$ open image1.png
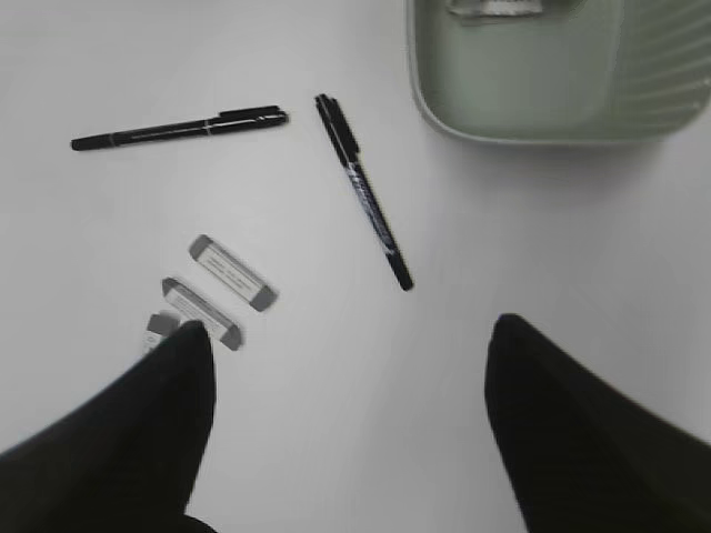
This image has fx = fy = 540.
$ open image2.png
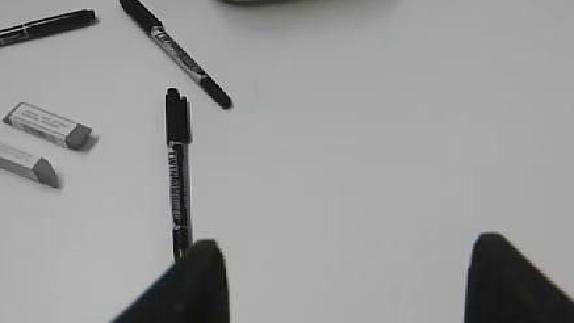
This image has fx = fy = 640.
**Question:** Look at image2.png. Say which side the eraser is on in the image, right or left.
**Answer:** Left

